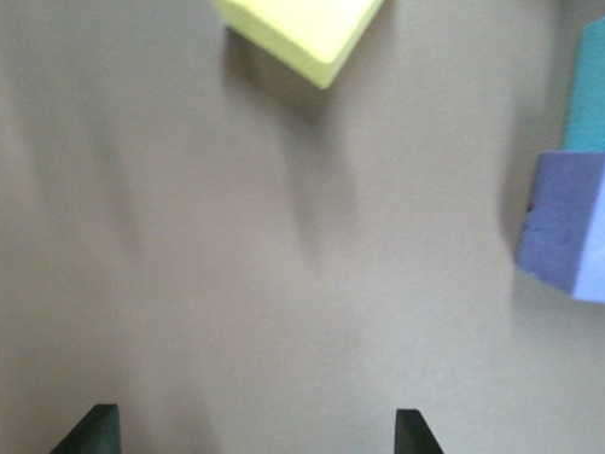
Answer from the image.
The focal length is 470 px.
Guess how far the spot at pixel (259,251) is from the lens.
approx. 0.249 m

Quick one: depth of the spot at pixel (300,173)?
approx. 0.244 m

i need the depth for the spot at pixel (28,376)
approx. 0.262 m

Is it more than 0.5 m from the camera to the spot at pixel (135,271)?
no

